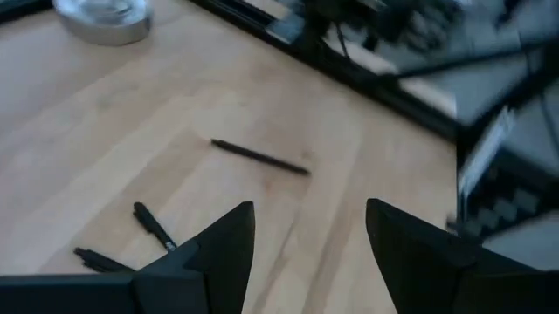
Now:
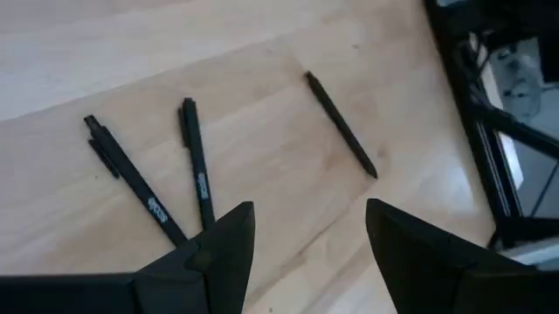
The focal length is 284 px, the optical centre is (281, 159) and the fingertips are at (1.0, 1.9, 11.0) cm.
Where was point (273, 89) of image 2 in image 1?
[194, 163]
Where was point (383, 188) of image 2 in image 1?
[322, 177]
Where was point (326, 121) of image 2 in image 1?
[246, 161]
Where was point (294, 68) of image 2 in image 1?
[202, 142]
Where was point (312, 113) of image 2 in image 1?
[232, 162]
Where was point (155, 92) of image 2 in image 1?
[113, 213]
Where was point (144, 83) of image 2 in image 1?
[103, 211]
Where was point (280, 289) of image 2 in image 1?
[279, 289]
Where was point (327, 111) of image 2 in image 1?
[243, 154]
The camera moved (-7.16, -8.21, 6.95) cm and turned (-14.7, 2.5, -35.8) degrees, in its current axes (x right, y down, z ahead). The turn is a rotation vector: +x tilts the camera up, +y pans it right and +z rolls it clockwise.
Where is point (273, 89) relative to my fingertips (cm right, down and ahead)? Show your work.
In image 1: (194, 163)
Lens distortion: small
Without the rotation = (194, 163) rotated by (14.7, -2.5, 35.8) degrees = (214, 33)
Parallax in x = 214 - 273 = -59 px
Pixels from centre = 214 - 281 = -67 px
Depth = (focal length * move right - pixels from centre * move ahead) / parallax = (284 * (-7.16) - (-67) * 6.95) / (-59) = (-2033.44 - (-465.65)) / (-59) = -1567.79 / (-59) = 26.6 cm
Right of the camera = (x - centre x) * depth / focal length = (273 - 281) * 26.6 / 284 = -0.7 cm
Down from the camera = (y - centre y) * depth / focal length = (89 - 159) * 26.6 / 284 = -6.6 cm
Offset = (right, down, depth) - fingertips = (-0.7, -6.6, 26.6) - (1.0, 1.9, 11.0) = (-1.7, -8.5, 15.6) cm
Between the fingers? no
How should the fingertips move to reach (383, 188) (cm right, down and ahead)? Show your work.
In image 1: (322, 177)
Lens distortion: small
Without the rotation = (322, 177) rotated by (14.7, -2.5, 35.8) degrees = (314, 125)
Parallax in x = 314 - 383 = -69 px
Pixels from centre = 314 - 281 = 33 px
Depth = (focal length * move right - pixels from centre * move ahead) / parallax = (284 * (-7.16) - 33 * 6.95) / (-69) = (-2033.44 - 229.35) / (-69) = -2262.79 / (-69) = 32.8 cm
Right of the camera = (x - centre x) * depth / focal length = (383 - 281) * 32.8 / 284 = 11.8 cm
Down from the camera = (y - centre y) * depth / focal length = (188 - 159) * 32.8 / 284 = 3.3 cm
Offset = (right, down, depth) - fingertips = (11.8, 3.3, 32.8) - (1.0, 1.9, 11.0) = (10.8, 1.4, 21.8) cm
Between the fingers? no
